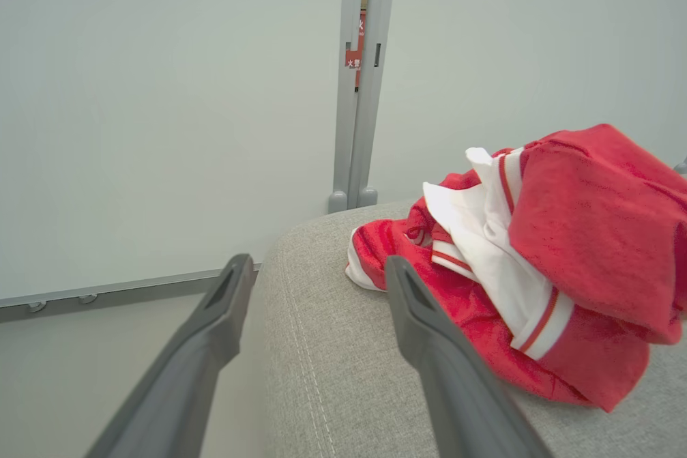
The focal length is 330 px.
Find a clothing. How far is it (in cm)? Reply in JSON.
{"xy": [567, 244], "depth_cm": 15.2}
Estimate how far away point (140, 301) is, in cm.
74.6
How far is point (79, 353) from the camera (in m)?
0.63
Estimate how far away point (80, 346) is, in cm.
64.5
